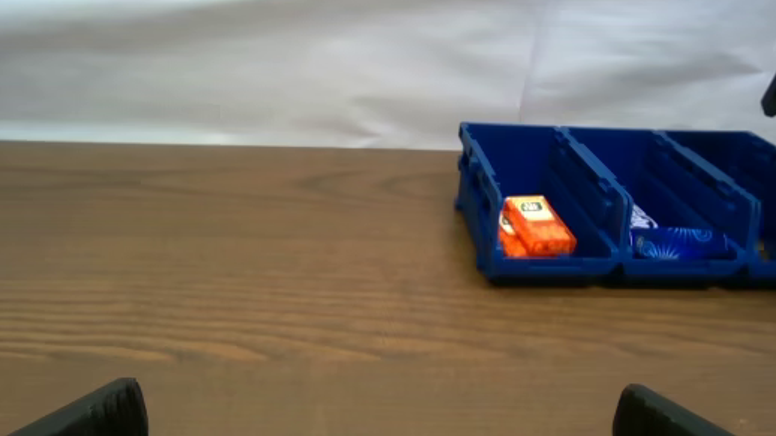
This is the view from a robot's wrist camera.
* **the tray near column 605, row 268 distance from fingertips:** 326 mm
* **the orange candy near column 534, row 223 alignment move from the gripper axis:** right: 112 mm, down: 91 mm
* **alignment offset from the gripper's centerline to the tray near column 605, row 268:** right: 163 mm, down: 115 mm
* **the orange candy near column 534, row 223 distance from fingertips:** 319 mm
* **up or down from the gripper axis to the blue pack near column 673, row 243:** down
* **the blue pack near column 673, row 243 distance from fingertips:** 361 mm
